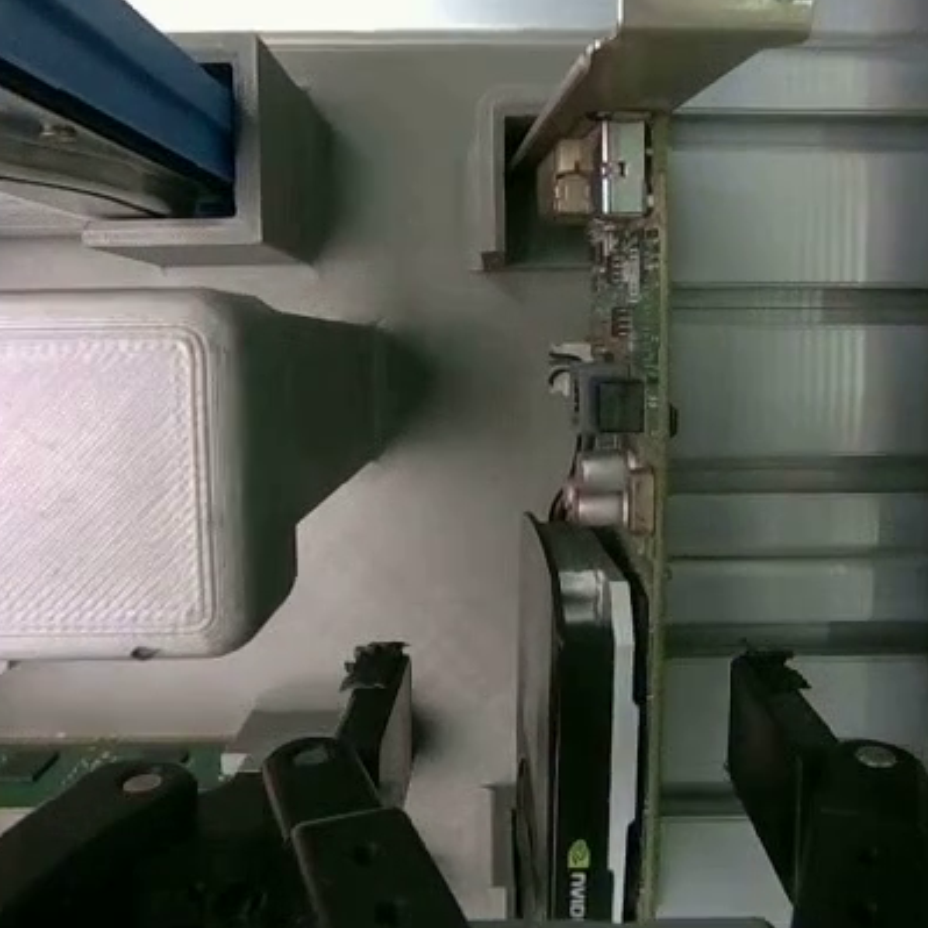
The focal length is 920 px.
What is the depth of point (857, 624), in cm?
21.9
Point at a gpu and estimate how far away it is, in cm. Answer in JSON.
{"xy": [615, 415], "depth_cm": 13.8}
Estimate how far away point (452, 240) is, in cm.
20.8
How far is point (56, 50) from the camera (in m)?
0.10
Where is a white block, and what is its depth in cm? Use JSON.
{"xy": [68, 473], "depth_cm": 6.7}
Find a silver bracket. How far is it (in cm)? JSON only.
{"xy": [675, 19], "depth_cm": 8.6}
